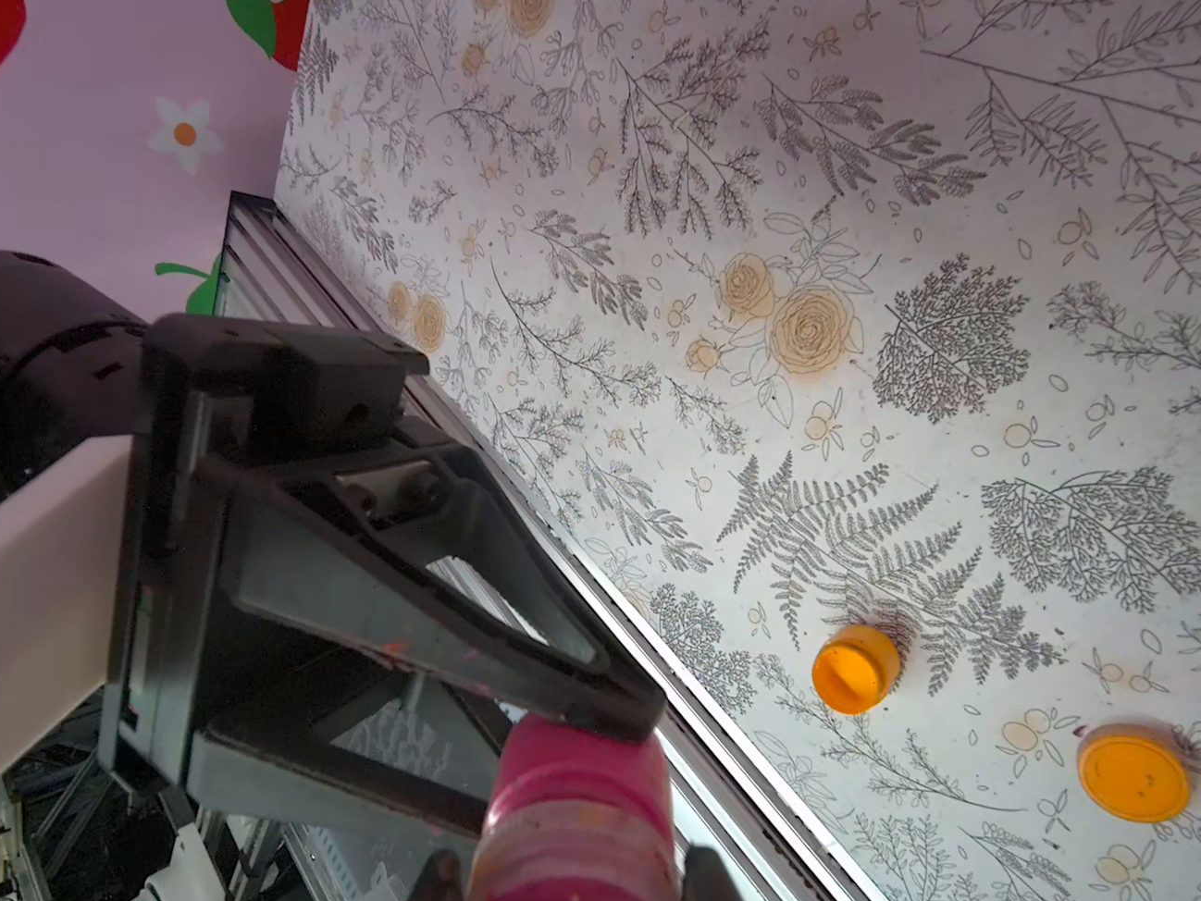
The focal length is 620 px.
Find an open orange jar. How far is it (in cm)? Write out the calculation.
Pixel: (854, 668)
Endpoints: (823, 702), (888, 637)
Span in the image = √((888 - 823)² + (702 - 637)²) = 92 px
Real span ≈ 4.1 cm
Distance = focal length · real span / span in the image = 620 · 4.1 / 92 = 27.6 cm
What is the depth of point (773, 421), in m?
0.32
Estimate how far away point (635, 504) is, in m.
0.39
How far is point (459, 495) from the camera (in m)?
0.14
